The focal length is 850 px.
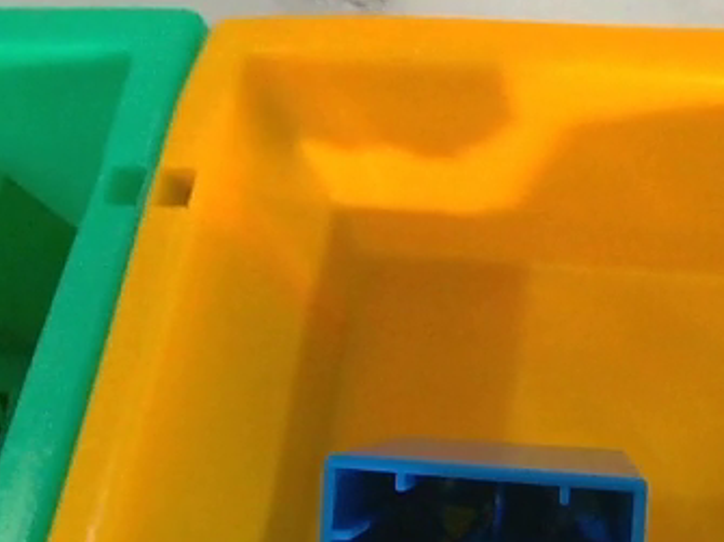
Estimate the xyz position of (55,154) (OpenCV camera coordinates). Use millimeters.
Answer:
(-63, -24, 187)

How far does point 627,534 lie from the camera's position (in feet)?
0.249

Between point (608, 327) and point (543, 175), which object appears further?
point (608, 327)

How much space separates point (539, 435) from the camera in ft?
0.598

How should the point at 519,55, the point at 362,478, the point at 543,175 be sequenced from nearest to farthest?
1. the point at 362,478
2. the point at 519,55
3. the point at 543,175

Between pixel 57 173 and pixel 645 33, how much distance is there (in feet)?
0.420

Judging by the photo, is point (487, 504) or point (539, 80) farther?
point (539, 80)

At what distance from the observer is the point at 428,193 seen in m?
0.172

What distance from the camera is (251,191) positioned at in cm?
14.8

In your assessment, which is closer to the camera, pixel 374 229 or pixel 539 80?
pixel 539 80

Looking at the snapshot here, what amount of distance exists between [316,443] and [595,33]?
10.3 centimetres

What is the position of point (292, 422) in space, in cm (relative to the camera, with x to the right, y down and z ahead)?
(-1.4, 3.0, 17.2)

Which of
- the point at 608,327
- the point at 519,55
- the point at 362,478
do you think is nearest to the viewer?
the point at 362,478

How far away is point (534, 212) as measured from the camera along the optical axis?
0.171 meters

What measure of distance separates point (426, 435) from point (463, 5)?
0.396 ft

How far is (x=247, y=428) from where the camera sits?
15.3 centimetres

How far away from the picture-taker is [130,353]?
127 mm

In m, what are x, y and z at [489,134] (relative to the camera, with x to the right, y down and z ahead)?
(0.022, -0.024, 0.148)

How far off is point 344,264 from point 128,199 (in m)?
0.066

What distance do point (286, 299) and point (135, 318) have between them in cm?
4.0

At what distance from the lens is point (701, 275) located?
0.184m

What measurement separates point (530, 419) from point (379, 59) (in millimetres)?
88

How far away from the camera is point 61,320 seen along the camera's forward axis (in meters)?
0.134
